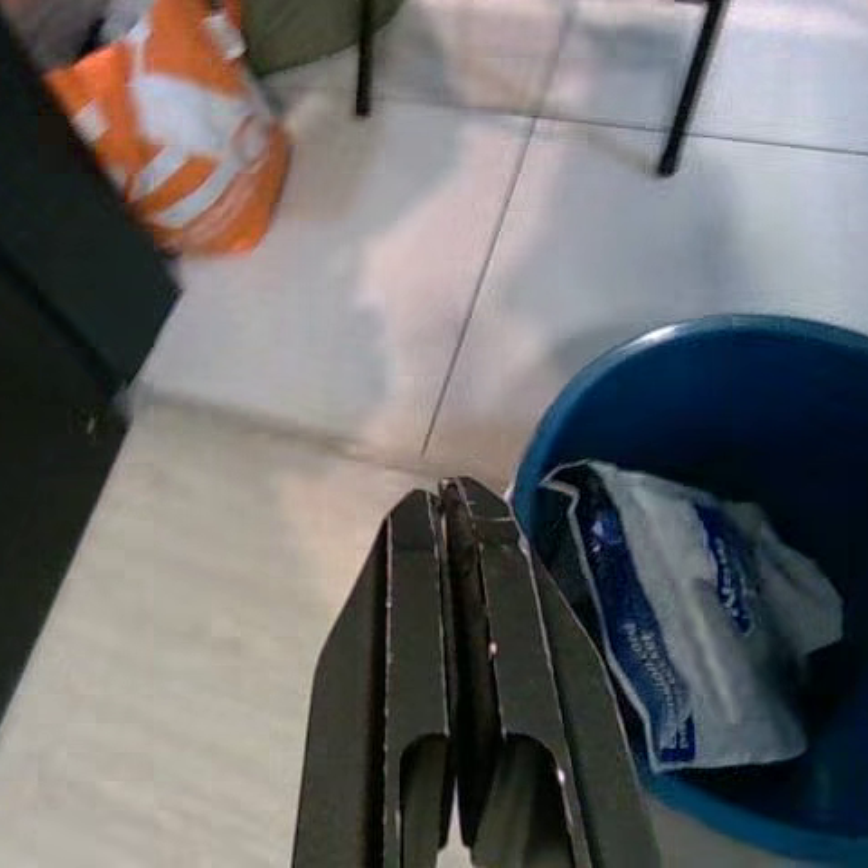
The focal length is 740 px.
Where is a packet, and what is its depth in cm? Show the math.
Location: (675, 604)
Endpoints: (672, 482), (771, 762)
Apparent size = sqrt((771 - 672)^2 + (762 - 482)^2) = 297 px
True size: about 18.3 cm
Depth = focal length * true size / apparent size = 740 * 18.3 / 297 = 45.6 cm
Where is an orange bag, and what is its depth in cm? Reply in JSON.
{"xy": [187, 125], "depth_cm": 74.3}
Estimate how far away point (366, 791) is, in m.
0.06
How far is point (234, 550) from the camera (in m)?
0.76
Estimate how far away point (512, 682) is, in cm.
7.0
